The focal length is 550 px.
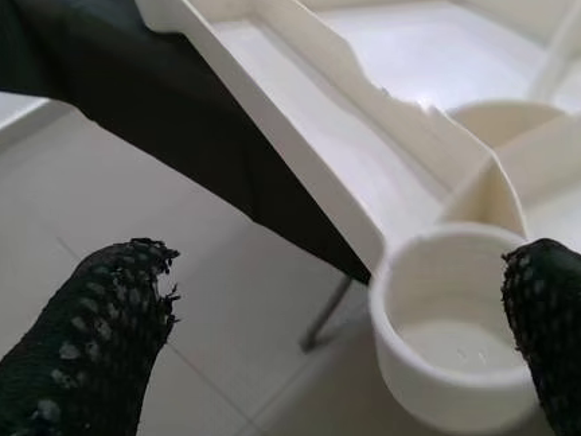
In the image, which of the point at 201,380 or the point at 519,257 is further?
the point at 201,380

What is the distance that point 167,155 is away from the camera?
1.543 feet

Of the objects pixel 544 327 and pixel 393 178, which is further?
pixel 393 178

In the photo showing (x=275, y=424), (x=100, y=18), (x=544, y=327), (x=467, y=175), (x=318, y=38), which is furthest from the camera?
(x=275, y=424)

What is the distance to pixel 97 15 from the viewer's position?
482 millimetres

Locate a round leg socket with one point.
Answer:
(455, 338)

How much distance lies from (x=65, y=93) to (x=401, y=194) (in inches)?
18.95

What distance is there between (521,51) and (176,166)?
281mm

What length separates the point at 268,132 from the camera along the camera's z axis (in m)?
0.279

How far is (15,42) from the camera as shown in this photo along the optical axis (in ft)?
1.929

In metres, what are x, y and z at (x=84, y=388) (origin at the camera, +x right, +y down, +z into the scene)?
(-0.025, 0.021, 0.065)

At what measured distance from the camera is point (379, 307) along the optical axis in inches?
6.24

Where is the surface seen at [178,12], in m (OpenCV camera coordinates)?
(-0.079, -0.145, 0.387)

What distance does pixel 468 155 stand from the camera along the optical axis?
208 mm

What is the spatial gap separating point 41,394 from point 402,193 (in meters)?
0.194

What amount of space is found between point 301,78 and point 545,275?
0.245 metres

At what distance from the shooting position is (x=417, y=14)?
35.6 centimetres

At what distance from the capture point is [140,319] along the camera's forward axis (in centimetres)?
8.5
